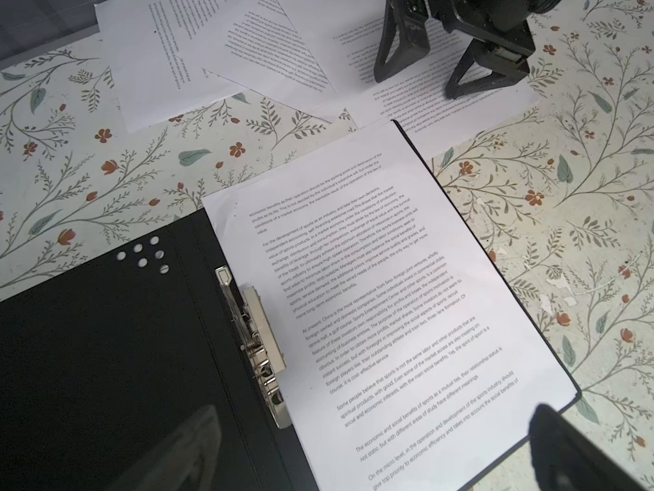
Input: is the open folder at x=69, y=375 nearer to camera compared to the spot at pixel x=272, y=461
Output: No.
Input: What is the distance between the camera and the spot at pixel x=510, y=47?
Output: The depth is 24.0 cm.
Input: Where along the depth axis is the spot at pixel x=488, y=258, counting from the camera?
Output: I'd estimate 28.2 cm.
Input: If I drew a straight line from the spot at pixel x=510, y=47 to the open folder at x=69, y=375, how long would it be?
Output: I get 43.9 cm.
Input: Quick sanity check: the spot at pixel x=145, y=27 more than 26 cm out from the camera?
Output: Yes.
